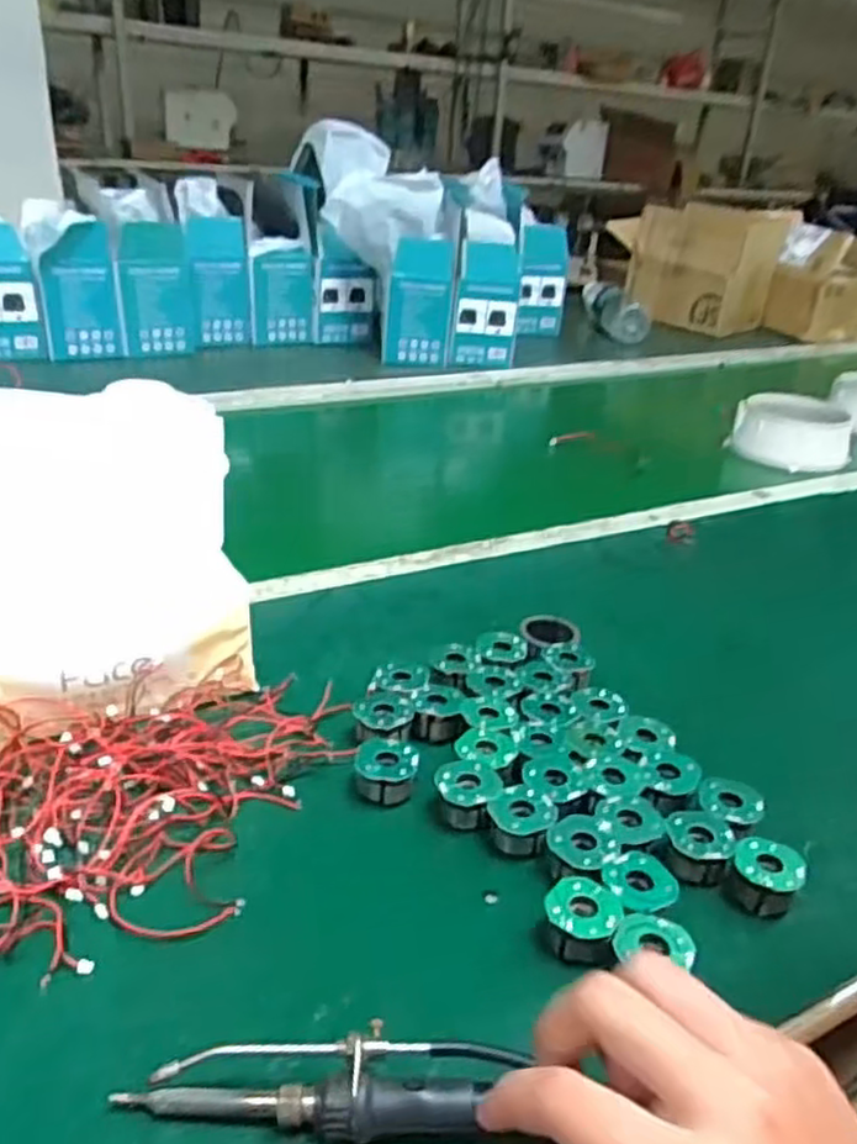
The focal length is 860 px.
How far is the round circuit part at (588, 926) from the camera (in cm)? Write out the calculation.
Opposite edges: (583, 875), (583, 966)
Physical size ≈ 3.8 cm
Apparent size = 966 - 875 = 91 px
Depth = focal length * physical size / apparent size = 860 * 3.8 / 91 = 35.9 cm
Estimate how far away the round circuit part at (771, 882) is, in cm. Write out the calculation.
Opposite edges: (764, 837), (764, 919)
Physical size ≈ 3.7 cm
Apparent size = 919 - 837 = 82 px
Depth = focal length * physical size / apparent size = 860 * 3.7 / 82 = 38.8 cm
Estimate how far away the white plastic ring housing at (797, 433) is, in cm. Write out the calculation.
Opposite edges: (733, 423), (852, 445)
Physical size ≈ 13.8 cm
Apparent size = sqrt((852 - 733)^2 + (445 - 423)^2) = 121 px
Depth = focal length * physical size / apparent size = 860 * 13.8 / 121 = 98.1 cm
